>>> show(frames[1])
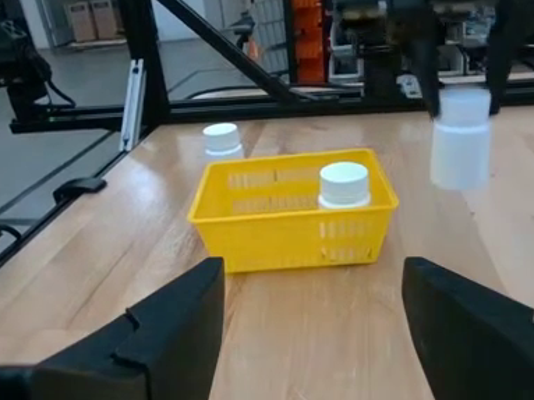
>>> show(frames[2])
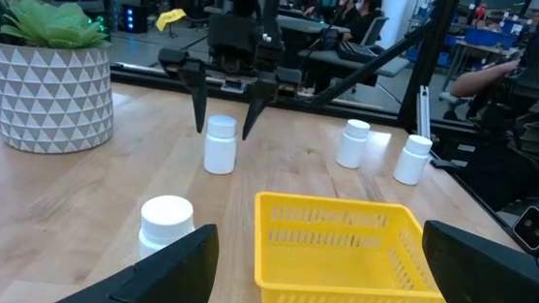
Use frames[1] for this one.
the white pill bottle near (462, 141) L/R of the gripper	right
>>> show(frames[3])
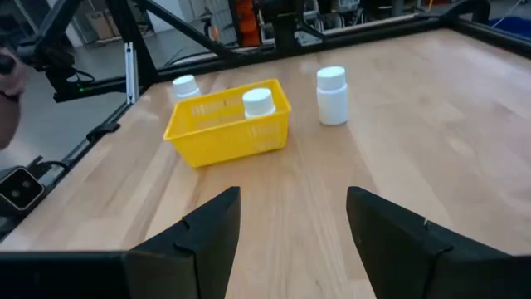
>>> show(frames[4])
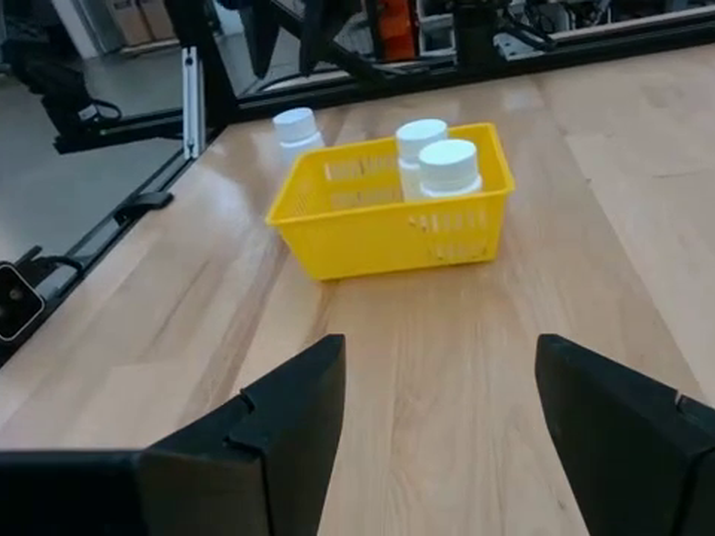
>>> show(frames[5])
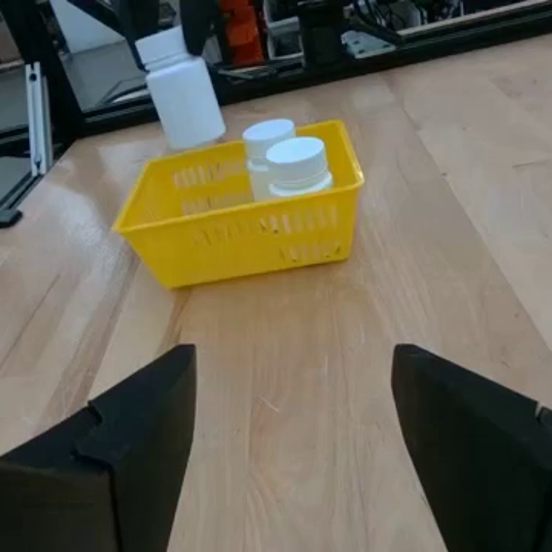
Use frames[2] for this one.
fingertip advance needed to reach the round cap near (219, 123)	28.9 cm
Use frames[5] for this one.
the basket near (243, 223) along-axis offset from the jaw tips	19.6 cm
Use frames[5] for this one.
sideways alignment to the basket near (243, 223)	1.2 cm to the left
